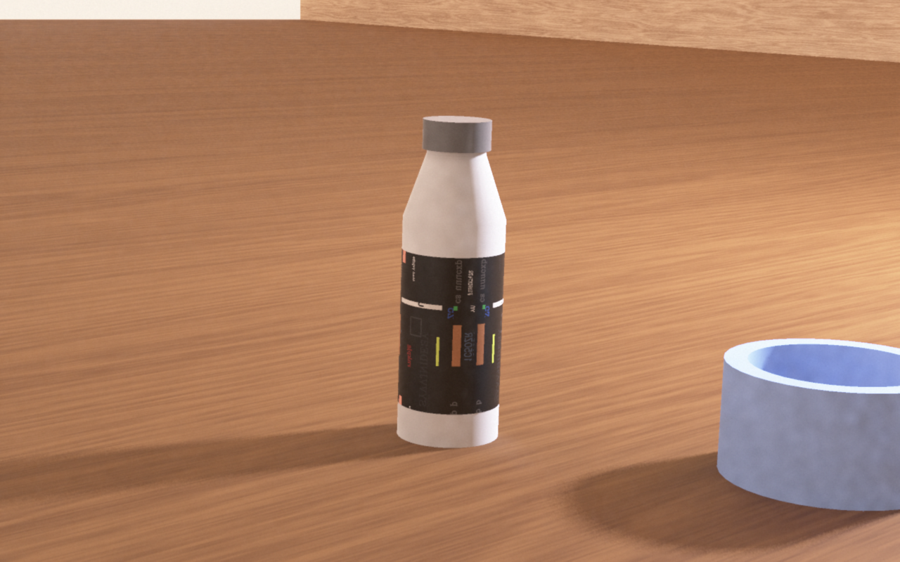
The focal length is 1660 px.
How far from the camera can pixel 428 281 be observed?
712 mm

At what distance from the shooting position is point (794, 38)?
14.471ft

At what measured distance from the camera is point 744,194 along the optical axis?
158.9 centimetres

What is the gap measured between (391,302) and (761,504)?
40.9 cm

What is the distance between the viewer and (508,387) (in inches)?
32.73

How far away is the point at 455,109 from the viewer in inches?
95.30

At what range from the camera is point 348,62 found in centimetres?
346.6

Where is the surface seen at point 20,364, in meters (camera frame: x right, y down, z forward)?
(-0.219, 0.043, 0.845)

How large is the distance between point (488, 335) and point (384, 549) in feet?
0.492

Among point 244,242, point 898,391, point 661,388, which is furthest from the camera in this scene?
point 244,242

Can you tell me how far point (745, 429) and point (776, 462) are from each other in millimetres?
20

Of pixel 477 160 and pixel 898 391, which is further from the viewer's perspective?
pixel 477 160

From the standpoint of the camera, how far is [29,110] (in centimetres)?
219.1

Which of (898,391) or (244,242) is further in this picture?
(244,242)

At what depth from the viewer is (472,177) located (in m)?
0.710

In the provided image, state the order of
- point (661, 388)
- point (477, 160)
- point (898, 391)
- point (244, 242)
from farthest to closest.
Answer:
point (244, 242) > point (661, 388) > point (477, 160) > point (898, 391)

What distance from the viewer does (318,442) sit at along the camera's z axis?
2.382ft

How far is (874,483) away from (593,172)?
3.556 feet

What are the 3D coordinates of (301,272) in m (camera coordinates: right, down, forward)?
(-0.100, -0.005, 1.117)

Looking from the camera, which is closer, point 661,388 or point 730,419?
point 730,419

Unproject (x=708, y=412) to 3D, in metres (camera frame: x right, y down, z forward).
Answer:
(0.124, 0.063, 0.796)

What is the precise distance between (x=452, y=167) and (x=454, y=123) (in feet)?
0.061

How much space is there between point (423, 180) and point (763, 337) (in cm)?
32.5
